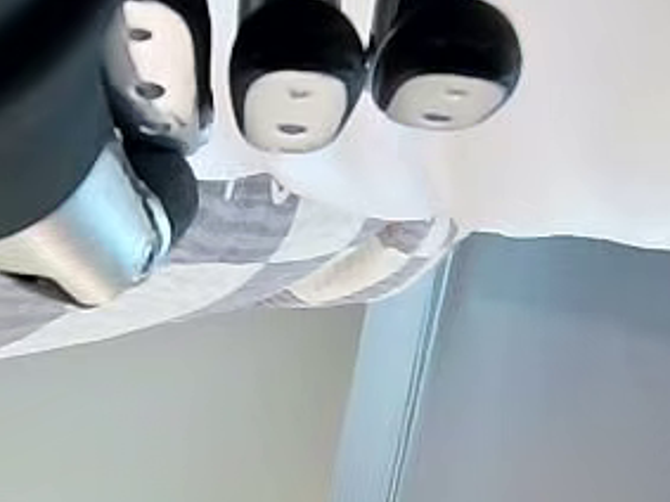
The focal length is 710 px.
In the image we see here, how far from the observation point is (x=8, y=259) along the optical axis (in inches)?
3.35

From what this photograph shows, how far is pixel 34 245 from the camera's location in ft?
0.273

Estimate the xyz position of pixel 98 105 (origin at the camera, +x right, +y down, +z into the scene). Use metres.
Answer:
(-0.025, -0.016, 0.073)

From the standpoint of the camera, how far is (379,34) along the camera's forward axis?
120 mm

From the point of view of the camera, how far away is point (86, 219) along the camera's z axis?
0.086m

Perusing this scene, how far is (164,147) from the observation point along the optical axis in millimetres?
116

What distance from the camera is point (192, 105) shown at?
11.2cm

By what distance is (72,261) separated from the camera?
90mm

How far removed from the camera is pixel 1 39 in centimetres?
5.5

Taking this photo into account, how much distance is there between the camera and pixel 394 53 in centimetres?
11.1
